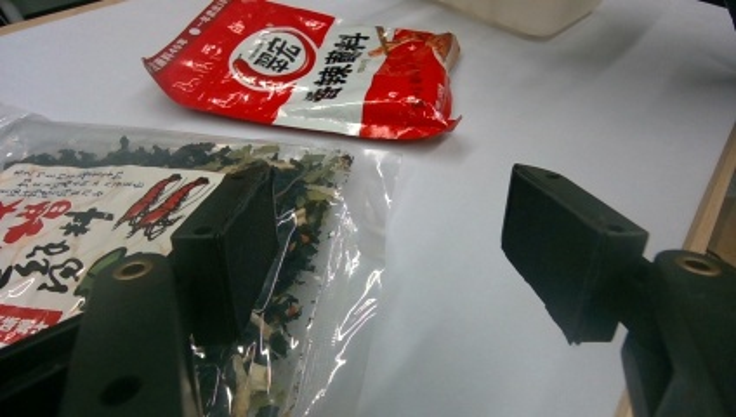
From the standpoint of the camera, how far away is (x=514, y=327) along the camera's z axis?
0.168 m

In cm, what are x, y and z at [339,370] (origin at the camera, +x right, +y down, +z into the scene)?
(-1.1, 6.3, 14.6)

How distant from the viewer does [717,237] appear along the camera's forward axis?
21.2 centimetres

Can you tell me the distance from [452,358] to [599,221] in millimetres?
101

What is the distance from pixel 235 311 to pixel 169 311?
19 millimetres

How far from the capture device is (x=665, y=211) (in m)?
0.217

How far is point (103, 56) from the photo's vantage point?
30.8 centimetres

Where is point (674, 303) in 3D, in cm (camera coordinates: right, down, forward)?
(5.0, 1.5, 6.1)

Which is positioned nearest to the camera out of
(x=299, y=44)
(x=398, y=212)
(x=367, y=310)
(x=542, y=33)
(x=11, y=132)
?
(x=367, y=310)

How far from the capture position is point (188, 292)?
0.250 feet

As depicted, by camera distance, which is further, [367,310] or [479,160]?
[479,160]

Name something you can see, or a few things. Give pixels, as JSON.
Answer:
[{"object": "clear bag", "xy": [87, 209]}]

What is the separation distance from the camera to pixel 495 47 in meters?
0.340

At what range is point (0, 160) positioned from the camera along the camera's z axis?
0.212 metres

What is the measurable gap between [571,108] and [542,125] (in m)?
0.038

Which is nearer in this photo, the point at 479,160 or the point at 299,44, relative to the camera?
the point at 479,160

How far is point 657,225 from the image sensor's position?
21.0 centimetres

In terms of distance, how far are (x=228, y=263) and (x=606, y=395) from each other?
160 millimetres
